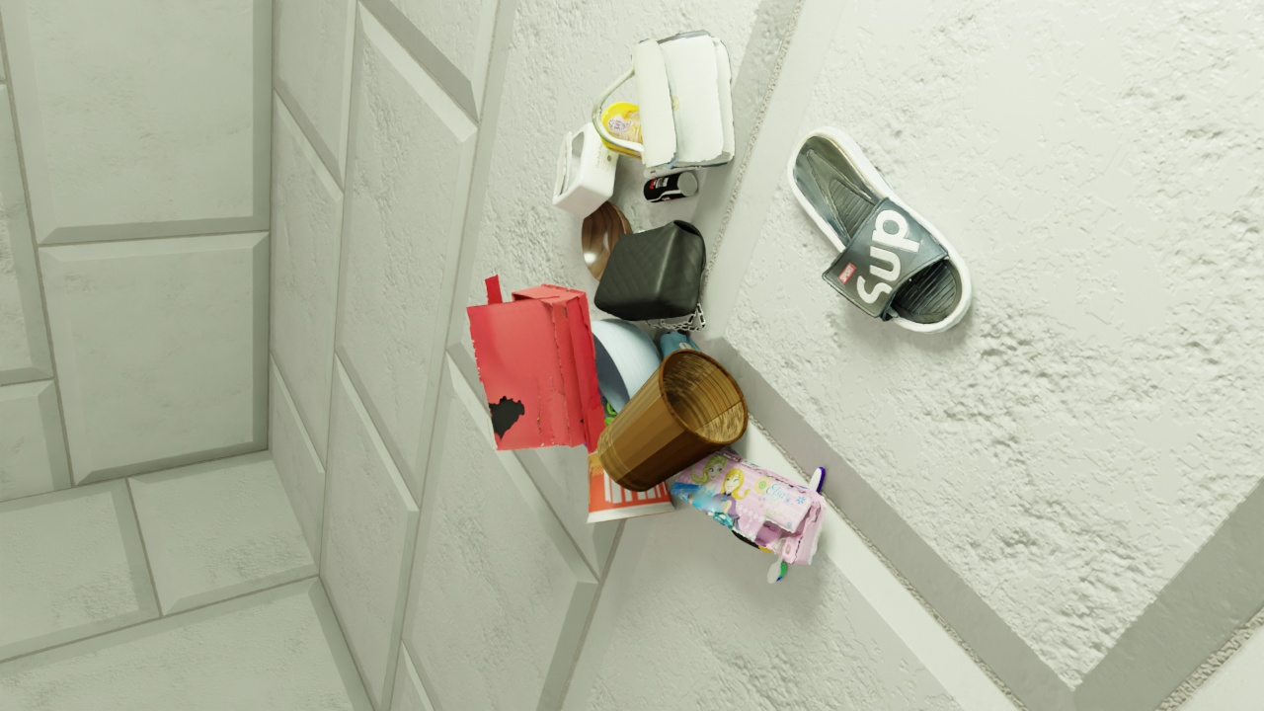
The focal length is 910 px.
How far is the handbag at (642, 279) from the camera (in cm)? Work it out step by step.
Edges: (599, 279), (703, 279)
True span ≈ 13.6 cm
Span in pixels = 703 - 599 = 104 px
Distance from the camera = focal length · true span / span in pixels = 910 · 13.6 / 104 = 119.0 cm
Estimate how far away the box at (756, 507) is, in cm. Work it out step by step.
Edges: (674, 476), (817, 548)
True span ≈ 19.3 cm
Span in pixels = √((817 - 674)² + (548 - 476)²) = 160 px
Distance from the camera = focal length · true span / span in pixels = 910 · 19.3 / 160 = 109.8 cm
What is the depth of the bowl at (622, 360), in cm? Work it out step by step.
Edges: (619, 319), (619, 412)
True span ≈ 12.9 cm
Span in pixels = 412 - 319 = 93 px
Distance from the camera = focal length · true span / span in pixels = 910 · 12.9 / 93 = 126.2 cm
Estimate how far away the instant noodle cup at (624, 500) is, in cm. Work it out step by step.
Edges: (587, 507), (674, 508)
True span ≈ 12.4 cm
Span in pixels = √((674 - 587)² + (508 - 507)²) = 87 px
Distance from the camera = focal length · true span / span in pixels = 910 · 12.4 / 87 = 129.7 cm
